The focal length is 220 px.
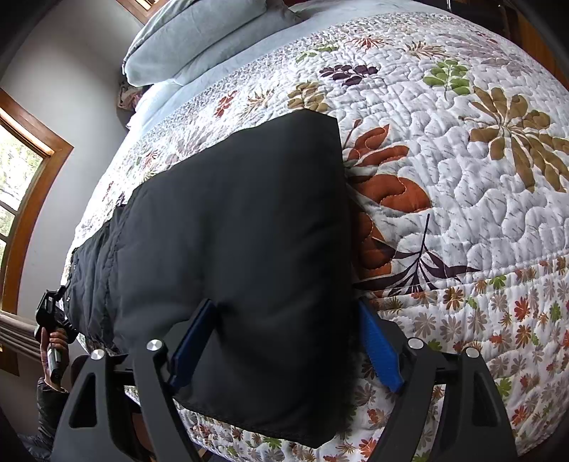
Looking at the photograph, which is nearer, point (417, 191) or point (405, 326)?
point (405, 326)

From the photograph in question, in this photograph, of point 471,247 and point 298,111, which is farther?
point 298,111

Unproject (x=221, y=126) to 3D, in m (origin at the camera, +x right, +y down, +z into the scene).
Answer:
(-0.102, -0.188, 0.309)

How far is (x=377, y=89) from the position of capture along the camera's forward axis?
16.8cm

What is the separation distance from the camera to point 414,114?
0.135 meters

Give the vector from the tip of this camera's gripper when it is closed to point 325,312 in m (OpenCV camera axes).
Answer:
(0.017, -0.005, -0.038)

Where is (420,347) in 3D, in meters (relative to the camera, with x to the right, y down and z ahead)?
(0.052, 0.040, 0.064)

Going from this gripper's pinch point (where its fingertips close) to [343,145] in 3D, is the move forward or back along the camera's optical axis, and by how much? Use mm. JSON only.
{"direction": "forward", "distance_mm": 31}

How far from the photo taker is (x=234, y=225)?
117 millimetres

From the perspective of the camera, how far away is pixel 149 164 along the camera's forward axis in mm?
437

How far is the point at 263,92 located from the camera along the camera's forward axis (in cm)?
28.8

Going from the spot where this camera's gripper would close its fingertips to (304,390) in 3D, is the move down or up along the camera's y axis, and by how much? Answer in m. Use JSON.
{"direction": "down", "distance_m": 0.030}

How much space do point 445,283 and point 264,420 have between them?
4.62 inches

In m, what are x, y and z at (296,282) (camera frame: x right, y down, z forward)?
(0.005, 0.018, 0.095)

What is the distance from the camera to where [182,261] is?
126mm

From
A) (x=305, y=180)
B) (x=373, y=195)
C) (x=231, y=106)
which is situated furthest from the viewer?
(x=231, y=106)

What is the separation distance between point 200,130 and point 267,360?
414 mm

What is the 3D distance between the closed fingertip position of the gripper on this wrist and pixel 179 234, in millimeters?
83

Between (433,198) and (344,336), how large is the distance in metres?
0.096

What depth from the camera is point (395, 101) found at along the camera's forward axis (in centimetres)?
15.0

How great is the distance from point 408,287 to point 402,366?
50 millimetres

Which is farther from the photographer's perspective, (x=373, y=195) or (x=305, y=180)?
(x=373, y=195)

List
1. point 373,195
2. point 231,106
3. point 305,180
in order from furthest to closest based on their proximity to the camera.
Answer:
point 231,106 > point 373,195 > point 305,180

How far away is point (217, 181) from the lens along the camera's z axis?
5.24 inches

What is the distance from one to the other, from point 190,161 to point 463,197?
201 millimetres

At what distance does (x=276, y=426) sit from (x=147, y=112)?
115.7 centimetres

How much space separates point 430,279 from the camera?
96mm
